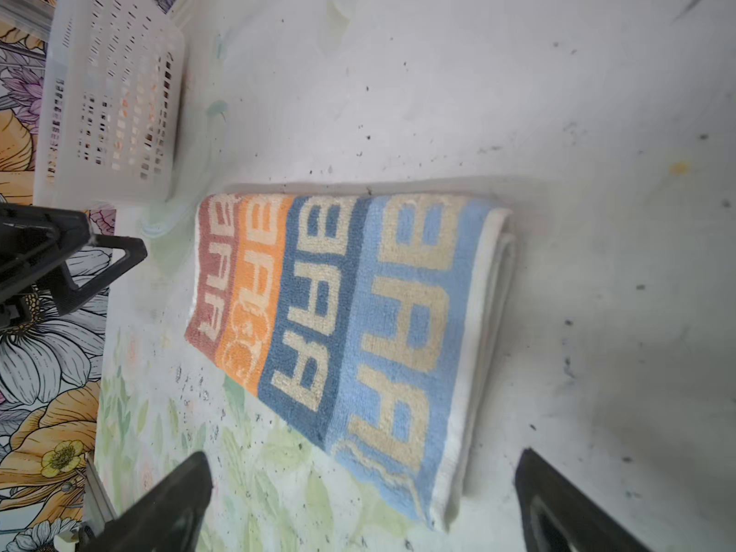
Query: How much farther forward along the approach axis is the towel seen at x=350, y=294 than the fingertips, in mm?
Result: 81
